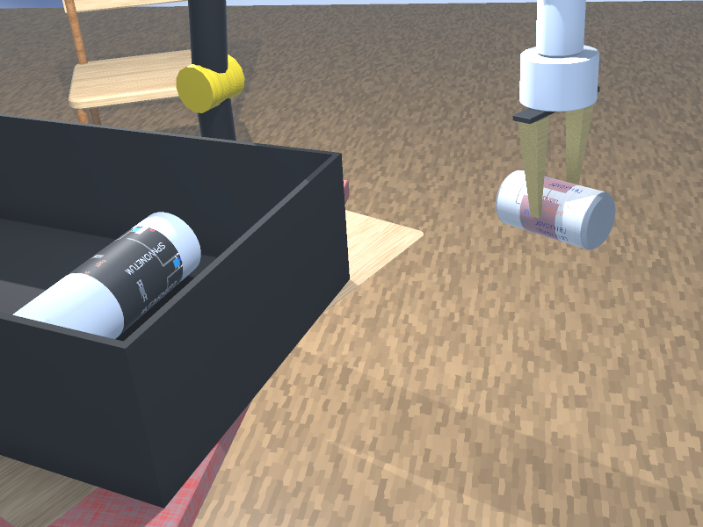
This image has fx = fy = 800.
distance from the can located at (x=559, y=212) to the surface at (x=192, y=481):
47.7 cm.
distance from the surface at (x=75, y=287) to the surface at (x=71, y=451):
20.4 cm.
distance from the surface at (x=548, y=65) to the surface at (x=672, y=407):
112.1 cm.
